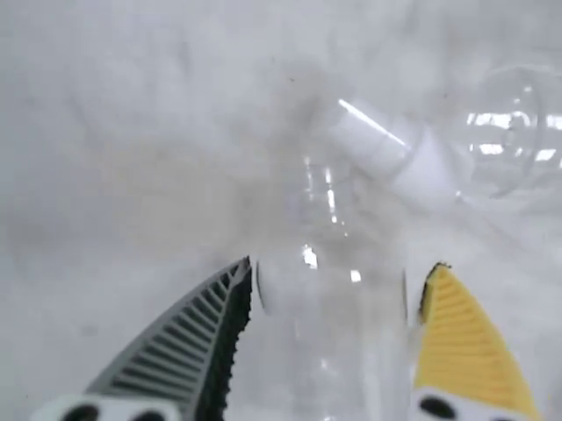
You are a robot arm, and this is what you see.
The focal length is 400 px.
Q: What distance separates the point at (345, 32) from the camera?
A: roughly 11.7 cm
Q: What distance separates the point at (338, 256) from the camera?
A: roughly 13.3 cm
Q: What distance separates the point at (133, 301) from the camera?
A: roughly 14.3 cm
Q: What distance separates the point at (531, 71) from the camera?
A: roughly 12.1 cm
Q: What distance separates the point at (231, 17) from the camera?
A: roughly 11.6 cm
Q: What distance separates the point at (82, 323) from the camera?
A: roughly 14.6 cm
